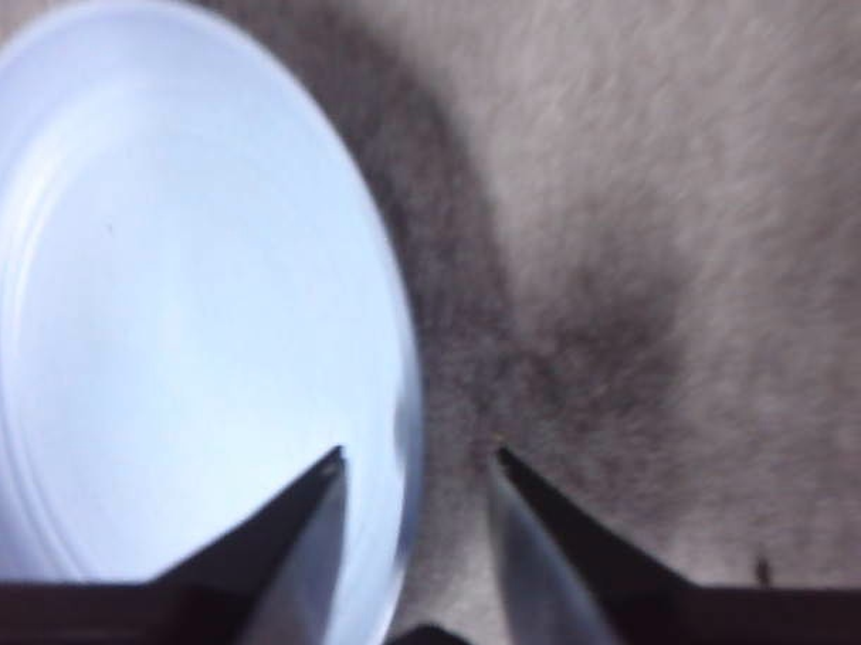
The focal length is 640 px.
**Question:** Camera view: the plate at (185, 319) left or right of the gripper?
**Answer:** left

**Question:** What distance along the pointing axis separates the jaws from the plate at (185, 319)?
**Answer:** about 0.067 m

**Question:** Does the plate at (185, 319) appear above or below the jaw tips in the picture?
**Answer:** above

